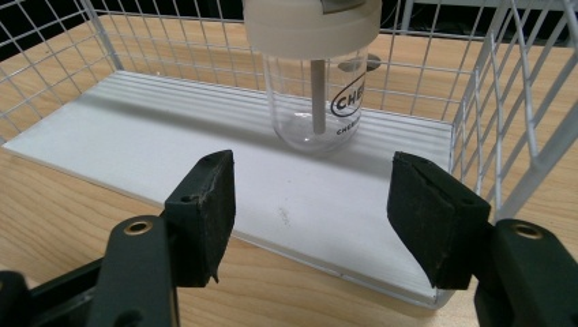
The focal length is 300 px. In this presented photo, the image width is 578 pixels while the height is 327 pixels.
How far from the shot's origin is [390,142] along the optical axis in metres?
0.23

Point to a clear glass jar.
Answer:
(314, 102)

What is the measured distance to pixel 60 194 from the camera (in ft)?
0.83

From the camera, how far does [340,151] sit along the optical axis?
0.23m

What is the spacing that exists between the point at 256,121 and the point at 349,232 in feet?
0.44

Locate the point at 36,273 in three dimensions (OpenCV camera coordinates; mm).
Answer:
(-175, 76, 204)

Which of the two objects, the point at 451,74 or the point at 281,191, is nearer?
the point at 281,191

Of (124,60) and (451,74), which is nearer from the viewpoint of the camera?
(451,74)

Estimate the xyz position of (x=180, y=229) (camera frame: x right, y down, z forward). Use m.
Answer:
(-0.026, 0.016, 0.072)

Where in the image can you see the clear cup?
(314, 75)

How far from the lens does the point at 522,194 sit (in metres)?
0.09

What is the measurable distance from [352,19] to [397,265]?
13.5cm

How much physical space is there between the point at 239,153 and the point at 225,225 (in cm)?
15.5

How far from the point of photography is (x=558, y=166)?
223 millimetres

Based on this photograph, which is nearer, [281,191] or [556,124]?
[281,191]

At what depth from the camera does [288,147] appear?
0.24 m

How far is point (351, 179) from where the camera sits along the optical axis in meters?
0.21

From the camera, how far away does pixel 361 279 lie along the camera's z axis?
0.557ft

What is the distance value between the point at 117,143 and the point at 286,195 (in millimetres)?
171
